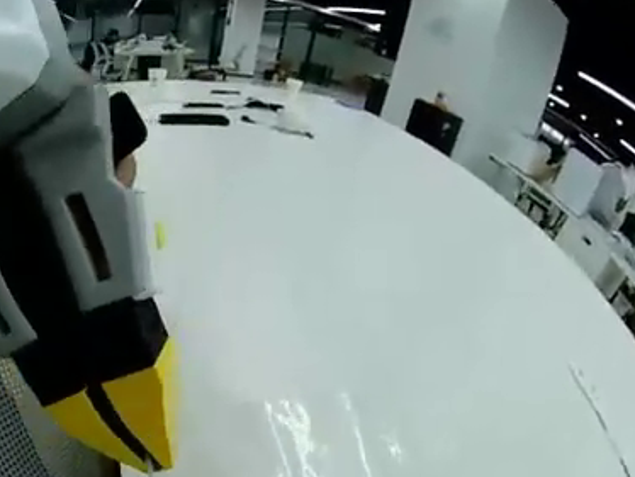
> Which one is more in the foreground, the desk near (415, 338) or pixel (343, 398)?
Pixel (343, 398).
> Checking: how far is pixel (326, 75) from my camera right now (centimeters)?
518.7 centimeters.
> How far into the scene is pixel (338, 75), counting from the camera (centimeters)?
511.2 centimeters.
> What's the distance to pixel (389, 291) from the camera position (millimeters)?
414 millimeters.
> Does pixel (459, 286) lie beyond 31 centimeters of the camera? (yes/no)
Yes.
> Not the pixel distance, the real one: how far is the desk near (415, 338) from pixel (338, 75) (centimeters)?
543.0 centimeters.
